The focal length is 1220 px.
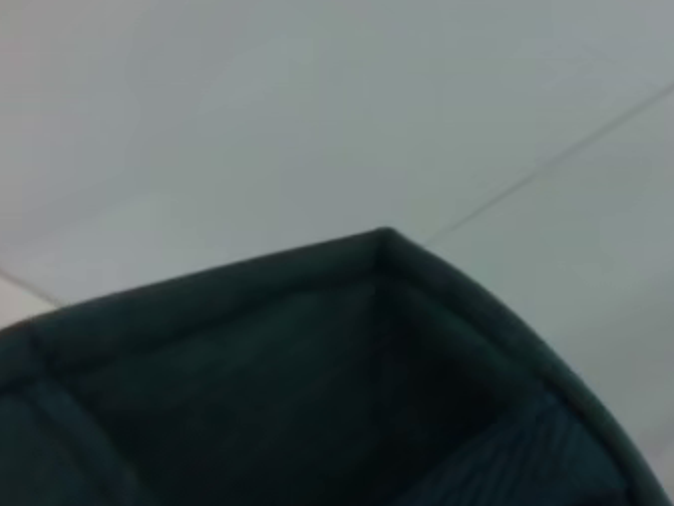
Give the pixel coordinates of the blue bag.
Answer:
(267,482)

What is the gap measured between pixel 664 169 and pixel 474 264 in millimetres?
129

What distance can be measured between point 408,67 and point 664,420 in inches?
30.09

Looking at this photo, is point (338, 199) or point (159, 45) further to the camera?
point (338, 199)

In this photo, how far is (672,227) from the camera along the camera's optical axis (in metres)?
0.813

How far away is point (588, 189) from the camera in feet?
2.326

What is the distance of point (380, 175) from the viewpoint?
0.600 meters

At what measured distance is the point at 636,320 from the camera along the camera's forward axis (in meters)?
0.930

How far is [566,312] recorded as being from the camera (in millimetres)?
852

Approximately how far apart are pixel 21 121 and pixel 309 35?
0.116 metres

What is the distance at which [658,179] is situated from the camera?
2.430 ft

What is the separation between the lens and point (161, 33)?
1.500 ft

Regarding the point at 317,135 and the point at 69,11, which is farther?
the point at 317,135

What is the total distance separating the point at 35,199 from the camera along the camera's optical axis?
50.8 cm

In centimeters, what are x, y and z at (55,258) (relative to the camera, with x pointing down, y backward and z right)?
(0.2, -54.7, -12.4)

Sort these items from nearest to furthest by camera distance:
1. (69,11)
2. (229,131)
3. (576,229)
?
(69,11), (229,131), (576,229)

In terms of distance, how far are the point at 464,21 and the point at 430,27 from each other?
0.017 metres

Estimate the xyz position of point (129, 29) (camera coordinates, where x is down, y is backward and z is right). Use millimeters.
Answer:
(-81, -449, -75)
